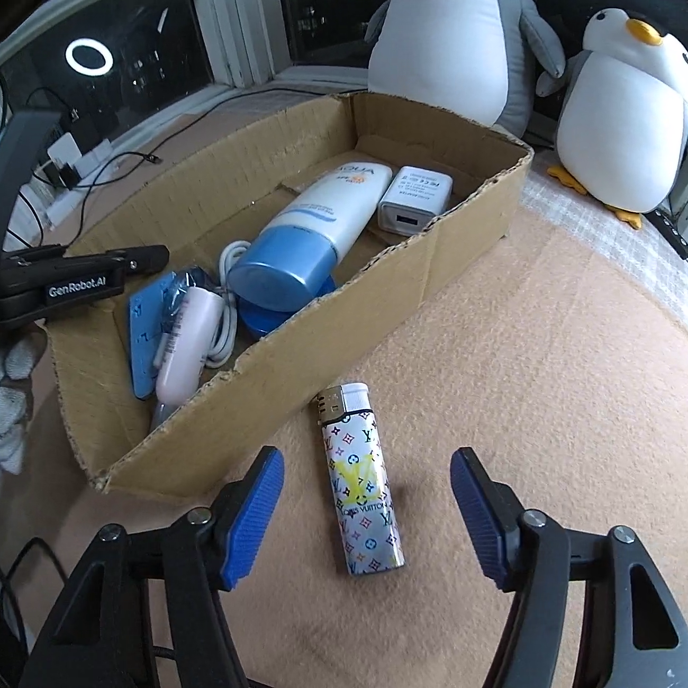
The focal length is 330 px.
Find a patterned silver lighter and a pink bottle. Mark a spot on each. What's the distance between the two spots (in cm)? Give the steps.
Patterned silver lighter: pixel (361, 485), depth ≈ 12.6 cm
Pink bottle: pixel (187, 344), depth ≈ 13.0 cm
Gap across the image ≈ 9.7 cm
Depth gap = 13.0 − 12.6 = 0.4 cm
Straight-line distance = √(gap across the image² + depth gap²) = √(9.7² + 0.4²) = 9.7 cm
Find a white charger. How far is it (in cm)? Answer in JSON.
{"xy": [414, 200], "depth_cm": 16.5}
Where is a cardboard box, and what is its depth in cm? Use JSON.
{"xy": [311, 339], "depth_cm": 10.6}
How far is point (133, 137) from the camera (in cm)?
33.9
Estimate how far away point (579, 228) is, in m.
0.205
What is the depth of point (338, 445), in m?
0.134
